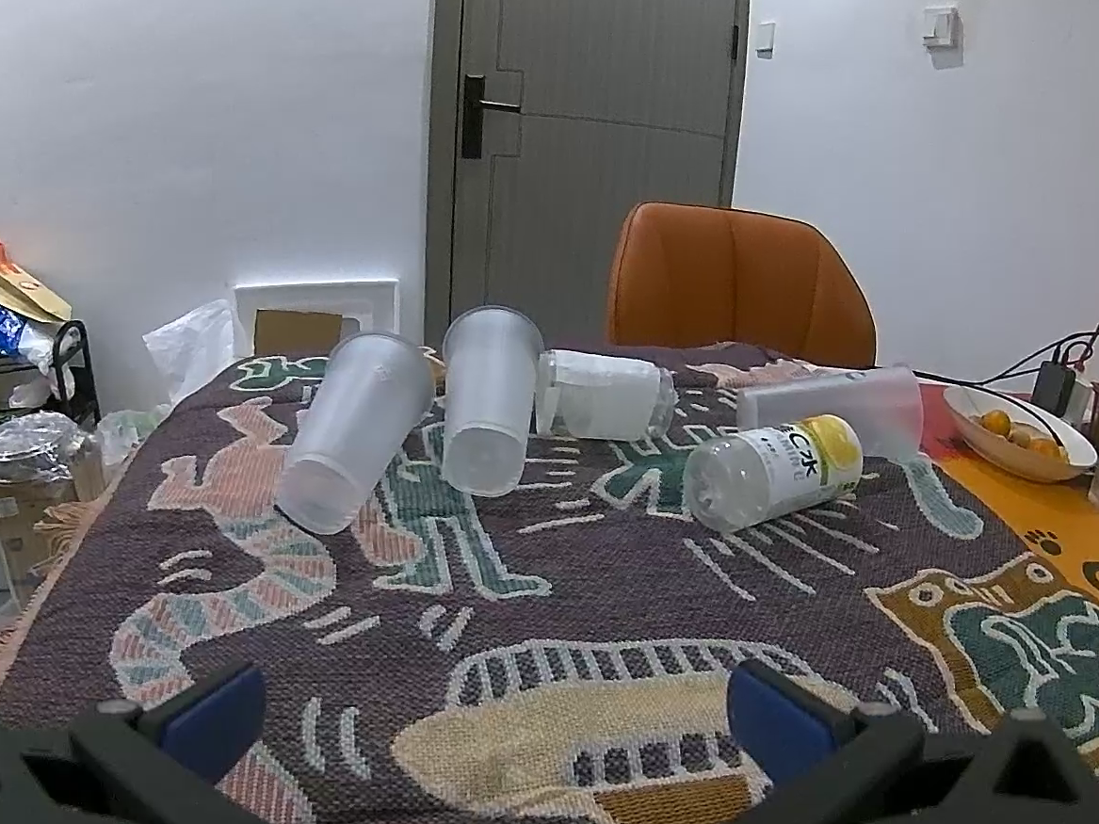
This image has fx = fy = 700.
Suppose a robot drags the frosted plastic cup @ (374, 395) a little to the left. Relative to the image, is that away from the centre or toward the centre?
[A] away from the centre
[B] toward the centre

A

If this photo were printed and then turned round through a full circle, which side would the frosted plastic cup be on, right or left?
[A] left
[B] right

A

